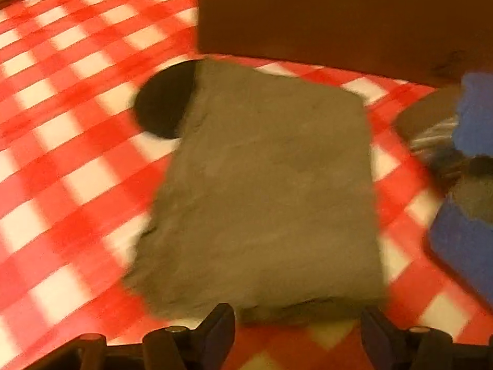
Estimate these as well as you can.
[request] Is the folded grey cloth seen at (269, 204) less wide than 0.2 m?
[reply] yes
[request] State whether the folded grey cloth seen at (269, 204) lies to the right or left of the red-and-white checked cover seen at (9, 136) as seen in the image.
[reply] right
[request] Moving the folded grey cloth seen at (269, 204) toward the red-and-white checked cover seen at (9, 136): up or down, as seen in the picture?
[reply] up
